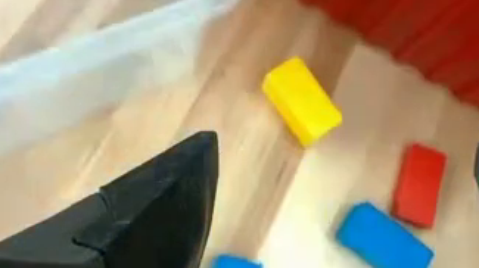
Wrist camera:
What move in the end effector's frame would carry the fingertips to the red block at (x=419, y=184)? 3.2 inches right, 6.1 inches down, 8.6 inches forward
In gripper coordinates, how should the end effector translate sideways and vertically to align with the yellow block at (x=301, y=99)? 0.4 inches left, 3.4 inches down
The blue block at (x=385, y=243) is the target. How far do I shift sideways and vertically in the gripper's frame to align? 2.0 inches right, 6.8 inches down
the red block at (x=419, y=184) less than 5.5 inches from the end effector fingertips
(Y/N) N
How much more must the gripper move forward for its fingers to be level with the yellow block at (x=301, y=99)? 9.0 inches
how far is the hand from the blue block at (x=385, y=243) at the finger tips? 9.9 inches
